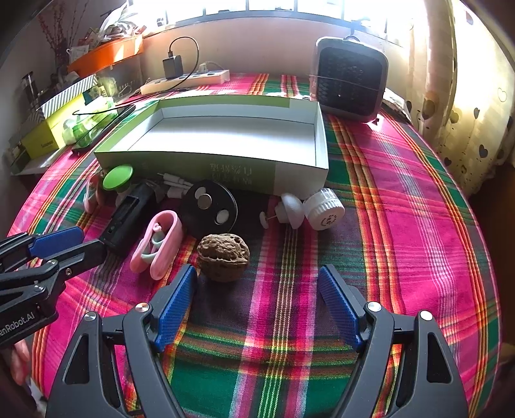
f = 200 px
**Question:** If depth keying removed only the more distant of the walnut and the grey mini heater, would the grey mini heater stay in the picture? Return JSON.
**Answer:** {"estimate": "no"}

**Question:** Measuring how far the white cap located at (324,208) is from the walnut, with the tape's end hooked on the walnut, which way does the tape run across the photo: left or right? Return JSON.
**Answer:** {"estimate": "right"}

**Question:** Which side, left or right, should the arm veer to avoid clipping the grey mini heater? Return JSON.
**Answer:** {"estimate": "left"}

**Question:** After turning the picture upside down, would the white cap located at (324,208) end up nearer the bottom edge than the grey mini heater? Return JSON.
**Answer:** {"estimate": "no"}

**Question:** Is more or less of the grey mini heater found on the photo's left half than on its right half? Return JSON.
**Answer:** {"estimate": "less"}

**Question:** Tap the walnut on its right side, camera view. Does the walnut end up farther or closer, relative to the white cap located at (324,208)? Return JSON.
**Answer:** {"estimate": "farther"}

